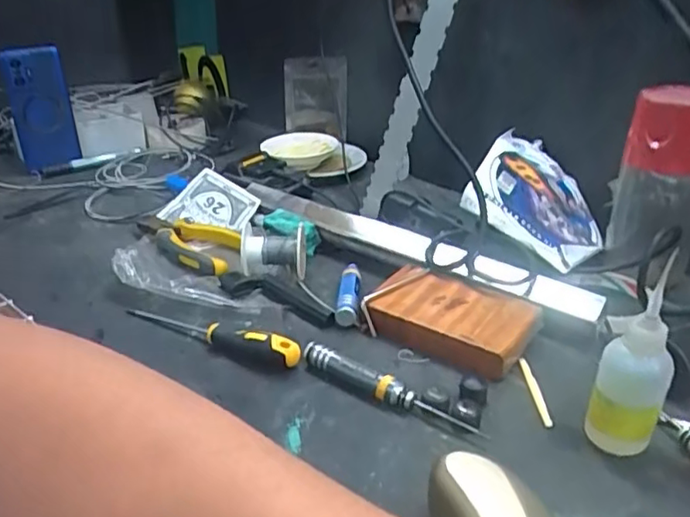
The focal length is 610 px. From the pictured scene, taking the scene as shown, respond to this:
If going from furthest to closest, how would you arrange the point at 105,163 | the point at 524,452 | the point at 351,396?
the point at 105,163
the point at 351,396
the point at 524,452

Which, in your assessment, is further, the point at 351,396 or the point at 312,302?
the point at 312,302

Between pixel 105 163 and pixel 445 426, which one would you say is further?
pixel 105 163

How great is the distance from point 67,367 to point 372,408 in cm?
24.1

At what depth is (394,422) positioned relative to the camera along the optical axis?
40.9cm

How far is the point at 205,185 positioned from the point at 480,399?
0.407 meters

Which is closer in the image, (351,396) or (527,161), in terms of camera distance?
(351,396)

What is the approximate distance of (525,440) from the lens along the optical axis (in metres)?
0.397

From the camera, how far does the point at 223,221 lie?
66.2 cm

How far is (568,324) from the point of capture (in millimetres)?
490

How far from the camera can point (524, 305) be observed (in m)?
0.480

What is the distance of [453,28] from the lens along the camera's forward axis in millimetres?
646

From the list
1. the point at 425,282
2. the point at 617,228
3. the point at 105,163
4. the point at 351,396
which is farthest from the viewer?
the point at 105,163

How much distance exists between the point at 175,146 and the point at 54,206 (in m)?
0.215

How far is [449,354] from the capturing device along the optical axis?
461mm

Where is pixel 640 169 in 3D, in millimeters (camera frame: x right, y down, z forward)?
(247, -75, 534)

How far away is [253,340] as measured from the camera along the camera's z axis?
1.503 ft

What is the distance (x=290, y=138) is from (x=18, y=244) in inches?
15.06

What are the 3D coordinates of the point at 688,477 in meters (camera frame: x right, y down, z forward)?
(0.200, 0.128, 0.373)

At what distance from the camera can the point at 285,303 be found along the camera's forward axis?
53.5 cm

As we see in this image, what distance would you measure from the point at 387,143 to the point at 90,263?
0.345 m

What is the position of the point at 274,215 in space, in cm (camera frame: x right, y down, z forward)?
(-7.4, -4.5, 62.3)

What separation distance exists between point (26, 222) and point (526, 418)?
1.998 ft
